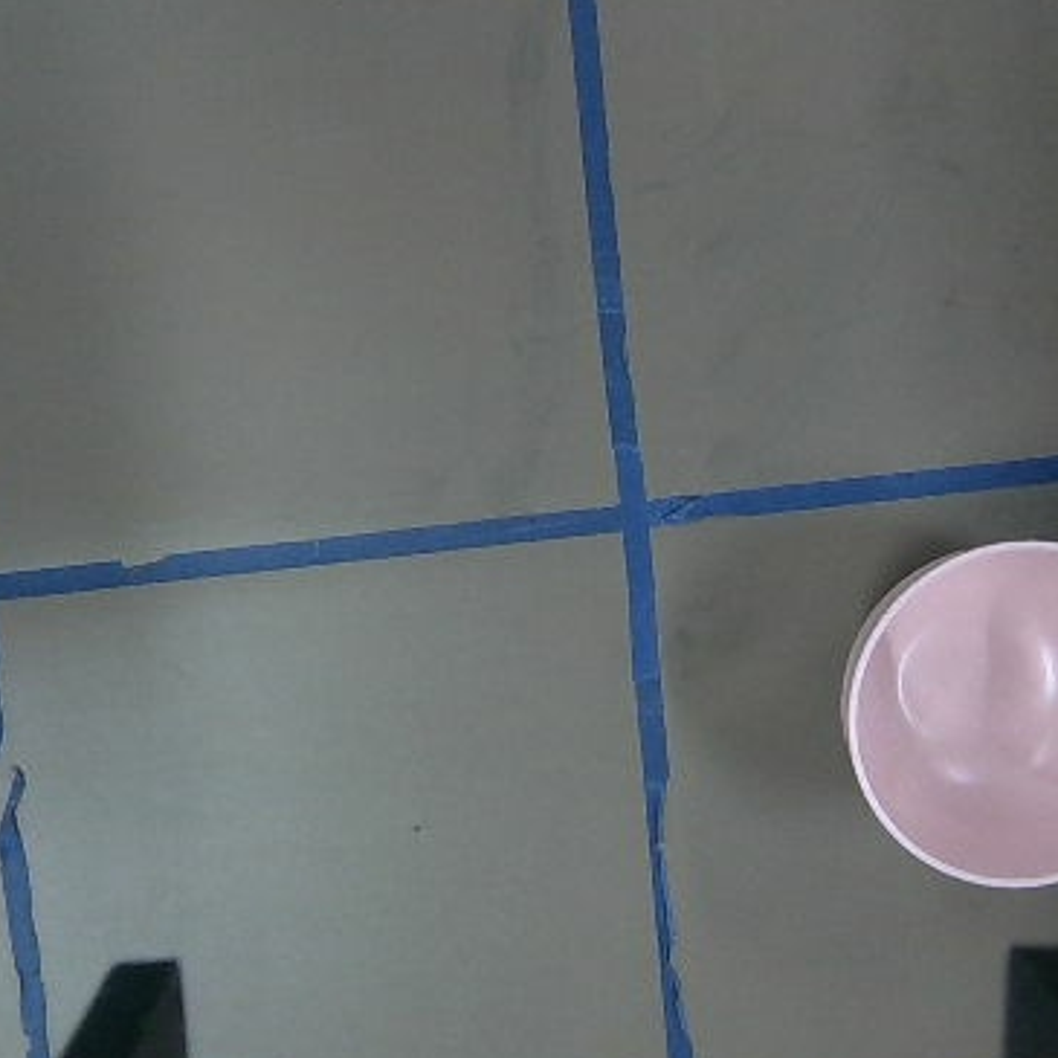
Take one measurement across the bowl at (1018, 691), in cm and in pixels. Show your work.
Real span ≈ 12.0 cm
Edge pixels: (1020, 543), (1020, 885)
Span in the image = 885 - 543 = 342 px
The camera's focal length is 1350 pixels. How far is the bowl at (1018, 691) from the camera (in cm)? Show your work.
Depth = focal length * real span / span in the image = 1350 * 12.0 / 342 = 47.4 cm
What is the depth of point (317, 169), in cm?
49.1
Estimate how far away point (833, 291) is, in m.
0.499
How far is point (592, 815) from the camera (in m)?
0.511
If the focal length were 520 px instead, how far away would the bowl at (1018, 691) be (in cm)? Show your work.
Depth = focal length * real span / span in the image = 520 * 12.0 / 342 = 18.2 cm
